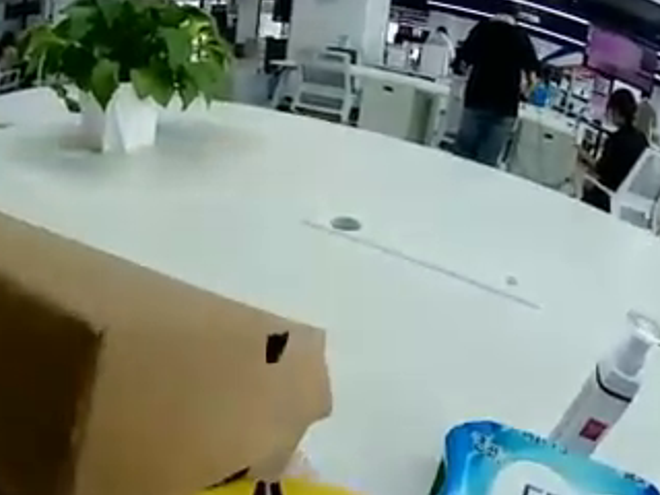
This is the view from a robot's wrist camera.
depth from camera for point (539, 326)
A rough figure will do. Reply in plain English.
Looking through the camera, point (539, 326) is about 0.41 meters away.

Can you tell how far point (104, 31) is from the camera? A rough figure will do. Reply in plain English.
The depth of point (104, 31) is 0.55 meters.

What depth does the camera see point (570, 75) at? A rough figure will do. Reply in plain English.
Point (570, 75) is at a depth of 4.58 meters.

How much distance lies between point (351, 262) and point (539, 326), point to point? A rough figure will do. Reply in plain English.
The distance from point (351, 262) to point (539, 326) is 0.21 meters.

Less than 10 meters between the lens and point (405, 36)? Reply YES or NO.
YES.

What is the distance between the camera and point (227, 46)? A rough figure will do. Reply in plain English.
The camera is separated from point (227, 46) by 0.77 meters.

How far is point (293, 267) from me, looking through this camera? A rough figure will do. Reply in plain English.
Point (293, 267) appears at a camera distance of 0.43 meters.

